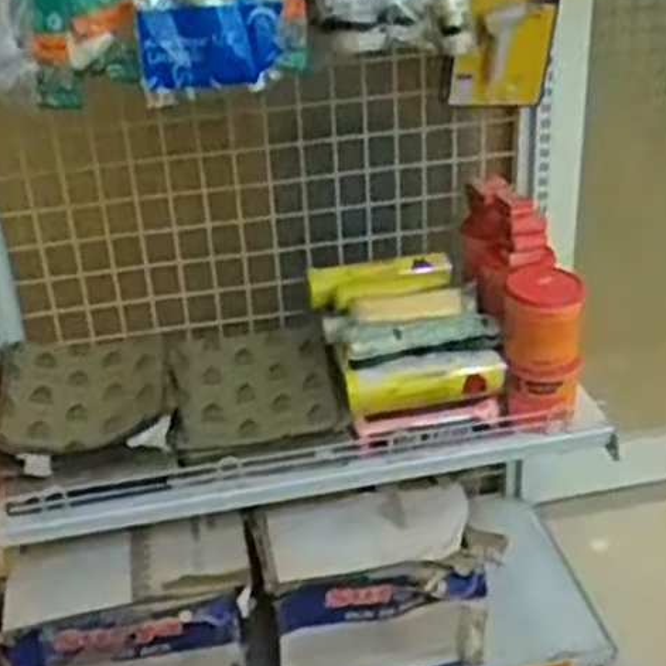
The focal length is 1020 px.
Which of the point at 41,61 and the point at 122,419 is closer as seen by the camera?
the point at 41,61

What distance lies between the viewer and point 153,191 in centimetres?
166.8

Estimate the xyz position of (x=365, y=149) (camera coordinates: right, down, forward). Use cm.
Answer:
(5.5, -30.8, 169.9)

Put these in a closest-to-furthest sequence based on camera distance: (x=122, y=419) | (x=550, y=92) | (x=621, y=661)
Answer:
(x=122, y=419) → (x=550, y=92) → (x=621, y=661)

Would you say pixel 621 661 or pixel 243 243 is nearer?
pixel 243 243

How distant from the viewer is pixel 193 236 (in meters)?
1.730

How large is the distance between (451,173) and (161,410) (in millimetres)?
675

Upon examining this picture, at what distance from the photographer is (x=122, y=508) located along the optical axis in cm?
152.0

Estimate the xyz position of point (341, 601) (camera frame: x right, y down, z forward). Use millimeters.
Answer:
(13, 403, 1552)

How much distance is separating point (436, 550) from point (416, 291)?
1.384ft

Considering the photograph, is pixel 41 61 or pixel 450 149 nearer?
pixel 41 61

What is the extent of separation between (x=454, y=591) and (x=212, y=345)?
56.9 cm

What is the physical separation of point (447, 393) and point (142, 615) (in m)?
0.554

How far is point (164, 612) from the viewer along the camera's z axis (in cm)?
150.1

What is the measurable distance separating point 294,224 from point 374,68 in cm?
30.5

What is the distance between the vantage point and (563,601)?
70.57 inches

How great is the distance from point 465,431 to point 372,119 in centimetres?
53.5

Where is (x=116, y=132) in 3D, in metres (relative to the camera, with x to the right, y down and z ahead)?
(-0.339, -0.314, 1.586)

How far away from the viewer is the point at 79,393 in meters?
1.562

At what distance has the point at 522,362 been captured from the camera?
1.567 metres

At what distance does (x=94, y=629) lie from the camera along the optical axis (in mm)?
1473

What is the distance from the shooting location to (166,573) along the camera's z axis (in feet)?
5.093

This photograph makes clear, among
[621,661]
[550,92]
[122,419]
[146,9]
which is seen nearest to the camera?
[146,9]
